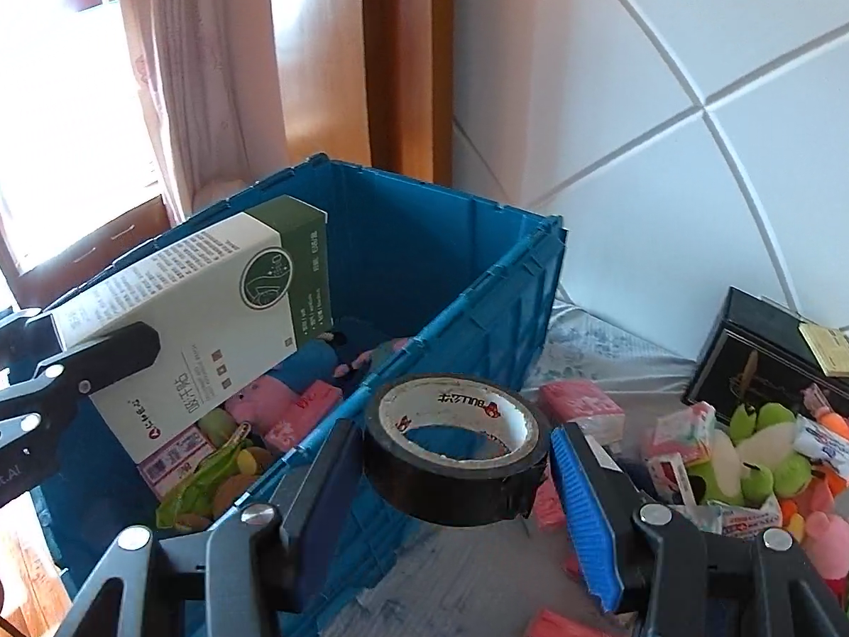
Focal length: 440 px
> I need the width of the black tape roll at (423, 483). Use meters. Round it. Number only.
0.05
> How far off is the black box at (750, 327) from whoever took this picture, in meters? Round it. Number only.
0.53
> Given the black tape roll at (423, 483) and the blue crate at (458, 272), return the one farther from the camera.
blue crate
